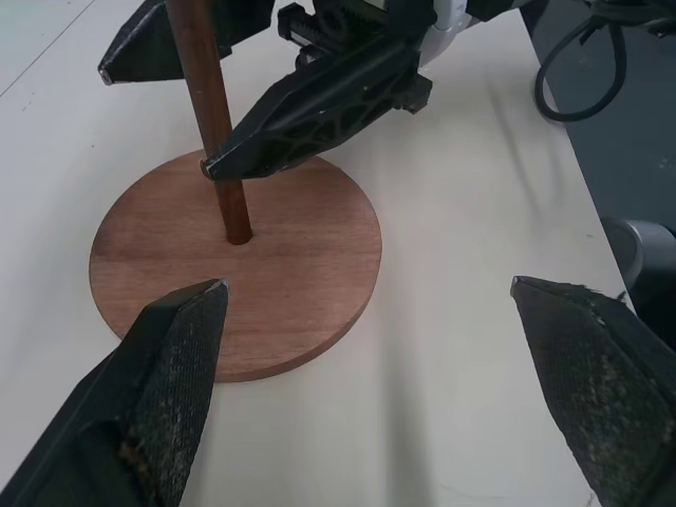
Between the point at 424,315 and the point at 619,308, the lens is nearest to the point at 619,308.
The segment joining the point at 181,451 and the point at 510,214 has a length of 215 mm.
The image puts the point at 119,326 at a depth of 179 mm.
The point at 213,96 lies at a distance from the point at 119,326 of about 110 mm.
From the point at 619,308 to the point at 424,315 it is 126 mm.
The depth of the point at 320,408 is 170 mm.
